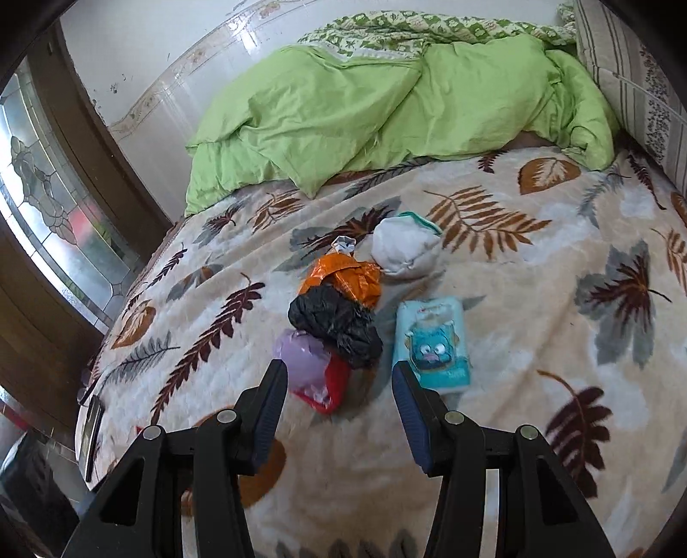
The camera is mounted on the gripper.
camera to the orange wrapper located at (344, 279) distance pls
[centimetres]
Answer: The camera is 21.4 cm from the orange wrapper located at (344, 279).
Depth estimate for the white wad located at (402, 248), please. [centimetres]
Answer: About 21.8 cm.
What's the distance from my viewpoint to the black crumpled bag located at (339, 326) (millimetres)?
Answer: Around 184 mm.
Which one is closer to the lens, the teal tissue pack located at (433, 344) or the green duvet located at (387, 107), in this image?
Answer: I'd say the teal tissue pack.
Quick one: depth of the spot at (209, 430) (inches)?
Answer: Estimated at 2.6 in.
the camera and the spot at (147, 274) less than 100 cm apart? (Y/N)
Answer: Y
